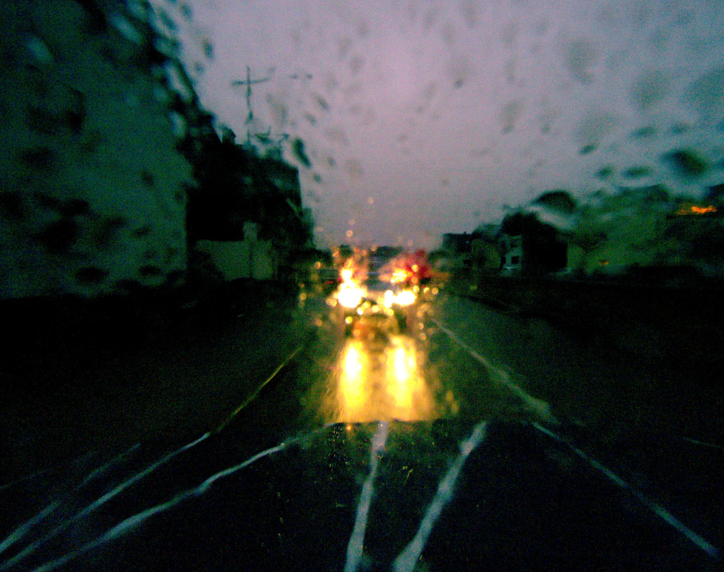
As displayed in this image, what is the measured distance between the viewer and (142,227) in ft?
32.9

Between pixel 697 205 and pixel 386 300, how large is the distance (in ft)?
104

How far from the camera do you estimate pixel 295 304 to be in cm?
1450

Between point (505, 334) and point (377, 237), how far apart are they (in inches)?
164

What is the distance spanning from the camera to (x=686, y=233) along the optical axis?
70.5 feet

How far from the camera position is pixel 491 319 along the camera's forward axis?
9.43 m

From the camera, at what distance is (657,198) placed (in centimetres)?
2321

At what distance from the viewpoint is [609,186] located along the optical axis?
87.4 feet

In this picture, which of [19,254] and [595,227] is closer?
[19,254]

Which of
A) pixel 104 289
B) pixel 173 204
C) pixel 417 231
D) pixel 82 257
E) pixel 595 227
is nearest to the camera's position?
pixel 82 257

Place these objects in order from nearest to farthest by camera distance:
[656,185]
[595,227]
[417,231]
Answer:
[417,231] → [656,185] → [595,227]

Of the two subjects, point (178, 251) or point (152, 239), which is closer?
point (152, 239)

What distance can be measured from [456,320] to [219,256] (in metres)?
16.5

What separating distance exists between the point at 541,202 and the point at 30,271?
53500 mm

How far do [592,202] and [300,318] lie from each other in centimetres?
3335

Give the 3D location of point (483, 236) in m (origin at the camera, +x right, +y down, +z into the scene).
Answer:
(23.92, -9.50, 55.47)

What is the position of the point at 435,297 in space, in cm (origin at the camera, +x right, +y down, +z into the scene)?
(427, 65, 1660)

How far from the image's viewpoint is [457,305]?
13.1 meters

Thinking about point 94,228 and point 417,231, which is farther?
point 417,231

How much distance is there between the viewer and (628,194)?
968 inches

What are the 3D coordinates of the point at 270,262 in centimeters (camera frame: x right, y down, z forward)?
(-597, -157, 2023)

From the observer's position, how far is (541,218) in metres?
42.3

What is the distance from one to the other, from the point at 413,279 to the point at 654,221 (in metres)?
22.2
